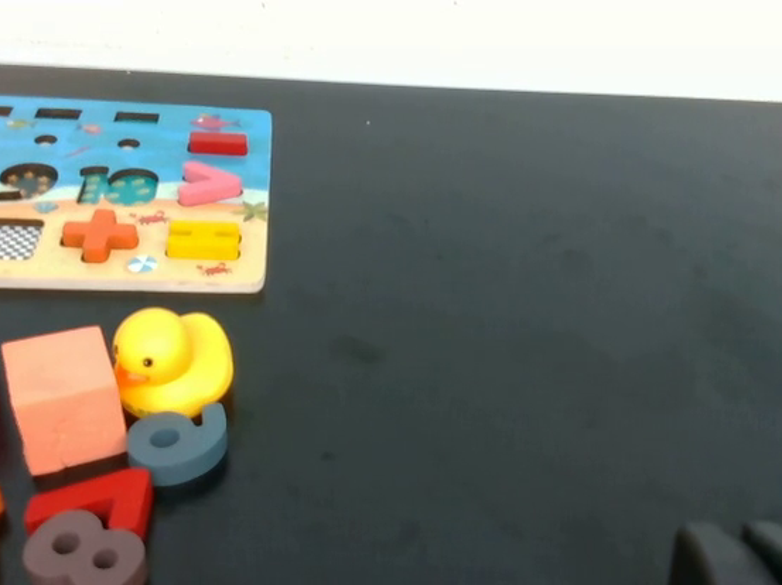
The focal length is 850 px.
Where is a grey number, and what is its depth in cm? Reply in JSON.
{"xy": [177, 442], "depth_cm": 27.3}
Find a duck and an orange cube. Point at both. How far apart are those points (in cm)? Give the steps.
Duck: pixel (171, 365), depth ~ 28.0 cm
Orange cube: pixel (61, 396), depth ~ 25.5 cm
Difference in the image plane ~ 2.8 cm
Depth difference = 28.0 - 25.5 = 2.5 cm
Straight-line distance = sqrt(difference in the image plane**2 + depth difference**2) = sqrt(2.8**2 + 2.5**2) = 3.8 cm
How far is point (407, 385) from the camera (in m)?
0.320
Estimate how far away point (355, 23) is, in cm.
49.4
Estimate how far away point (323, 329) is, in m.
0.338
